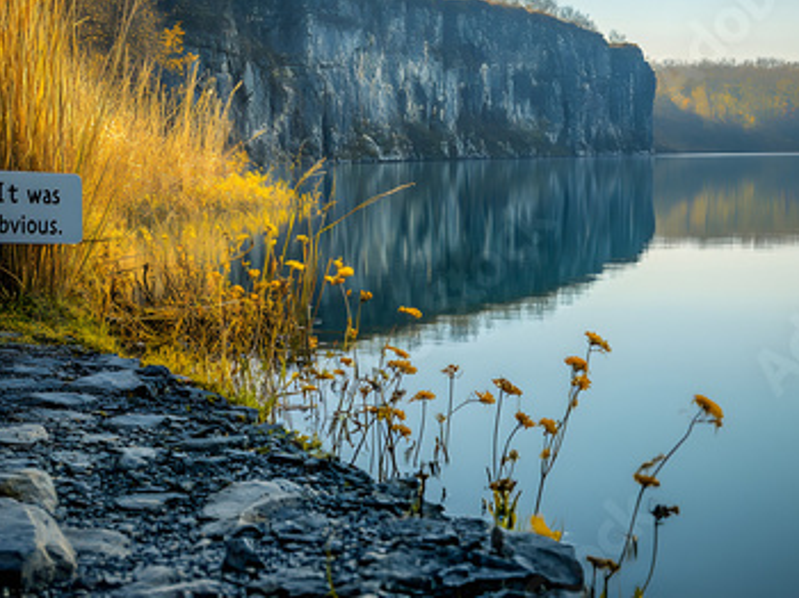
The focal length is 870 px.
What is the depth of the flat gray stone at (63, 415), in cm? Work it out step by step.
Edges: (34, 414), (95, 418)
Actual span ~ 24.6 cm
Span in pixels = sqrt((95 - 34)**2 + (418 - 414)**2) = 61 px
Distance = focal length * actual span / span in pixels = 870 * 24.6 / 61 = 350.9 cm
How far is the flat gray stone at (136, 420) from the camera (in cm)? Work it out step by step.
Edges: (109, 419), (162, 421)
Actual span ~ 21.8 cm
Span in pixels = sqrt((162 - 109)**2 + (421 - 419)**2) = 53 px
Distance = focal length * actual span / span in pixels = 870 * 21.8 / 53 = 357.8 cm
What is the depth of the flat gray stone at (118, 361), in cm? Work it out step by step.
Edges: (98, 359), (139, 364)
Actual span ~ 21.2 cm
Span in pixels = sqrt((139 - 98)**2 + (364 - 359)**2) = 41 px
Distance = focal length * actual span / span in pixels = 870 * 21.2 / 41 = 449.9 cm
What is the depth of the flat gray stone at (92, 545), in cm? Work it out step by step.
Edges: (65, 535), (130, 541)
Actual span ~ 17.6 cm
Span in pixels = sqrt((130 - 65)**2 + (541 - 535)**2) = 65 px
Distance = focal length * actual span / span in pixels = 870 * 17.6 / 65 = 235.6 cm
